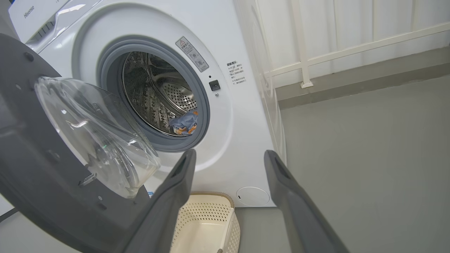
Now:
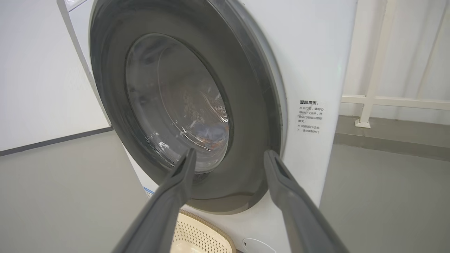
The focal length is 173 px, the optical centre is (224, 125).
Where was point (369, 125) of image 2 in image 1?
[312, 84]
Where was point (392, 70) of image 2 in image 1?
[312, 35]
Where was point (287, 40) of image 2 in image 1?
[204, 28]
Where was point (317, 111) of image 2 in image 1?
[239, 67]
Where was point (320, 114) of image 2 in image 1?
[241, 68]
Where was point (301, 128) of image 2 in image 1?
[235, 82]
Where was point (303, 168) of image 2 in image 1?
[248, 109]
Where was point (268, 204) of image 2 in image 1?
[239, 150]
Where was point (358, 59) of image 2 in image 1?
[284, 35]
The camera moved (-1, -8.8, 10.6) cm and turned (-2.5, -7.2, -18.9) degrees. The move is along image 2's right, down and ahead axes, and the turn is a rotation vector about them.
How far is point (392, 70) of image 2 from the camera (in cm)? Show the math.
Same point in image 1: (312, 35)
Lens distortion: too large to triangulate
Depth by eye ≈ 74.3 cm
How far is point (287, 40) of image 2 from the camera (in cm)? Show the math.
Same point in image 1: (204, 28)
Lens distortion: small
Without the rotation = (204, 28) rotated by (2.5, 7.2, 18.9) degrees = (260, 20)
Disparity in x = 260 − 287 = -27 px
Pixels from centre = 260 − 224 = 36 px
Depth = (focal length × move right − pixels from centre × move ahead) ÷ disparity = (173 × (-1) − 36 × 10.6) ÷ (-27) = (-173 − 381.6) ÷ (-27) = -554.6 ÷ (-27) = 20.5 cm
